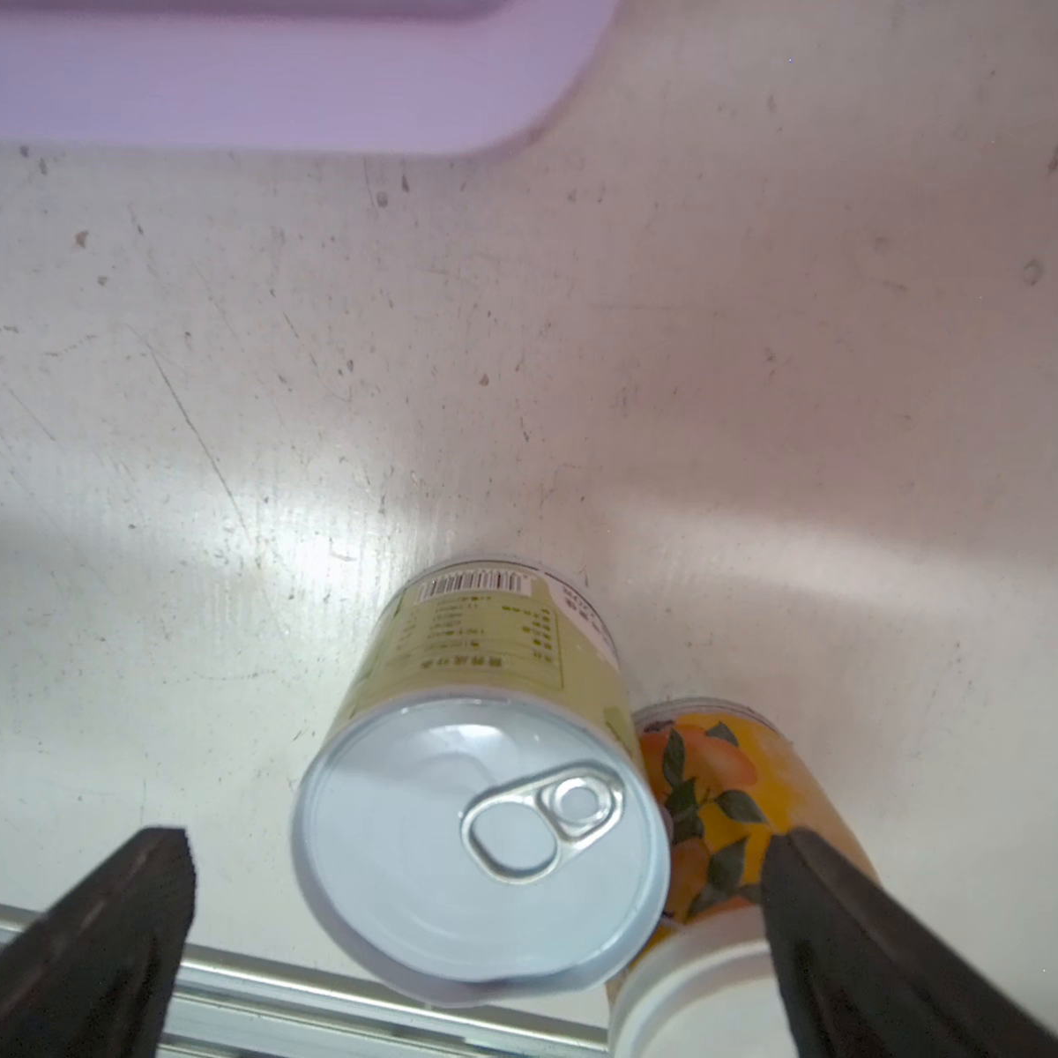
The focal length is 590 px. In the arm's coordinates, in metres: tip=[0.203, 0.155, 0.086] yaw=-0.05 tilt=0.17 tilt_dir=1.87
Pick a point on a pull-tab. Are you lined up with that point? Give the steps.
Pull-tab: pixel (565, 806)
Going straight down, the gripper lands at: (501, 777)
Gap right in the picture ≈ 0.012 m
Gap up in the picture ≈ -0.004 m
Picture right, in the arm's axes = (cos(yaw), sin(yaw)) = (cos(-0.05), sin(-0.05)) = (0.999, -0.050)
Picture up, in the arm's axes = (-sin(yaw), cos(yaw)) = (0.050, 0.999)
Move = gap right × picture right + gap up × picture up = 0.012 × (0.999, -0.050) + (-0.004) × (0.050, 0.999) = (0.012, -0.005) m
Goal = tip + move = (0.203, 0.155) + (0.012, -0.005) = (0.215, 0.150) m
Length of the move = √(0.012² + (-0.005)²) = 0.013 m
Lined up (within 0.02 m)? 0.013 < 0.02, so yes
